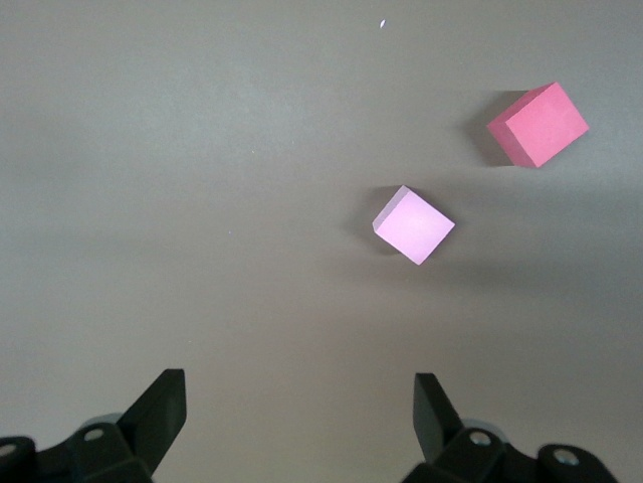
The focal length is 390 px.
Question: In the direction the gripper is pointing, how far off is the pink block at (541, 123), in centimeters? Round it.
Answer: 24 cm

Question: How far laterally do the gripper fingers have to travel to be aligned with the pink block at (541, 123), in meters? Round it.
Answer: 0.23 m right

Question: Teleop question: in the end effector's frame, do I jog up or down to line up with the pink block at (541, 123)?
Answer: up

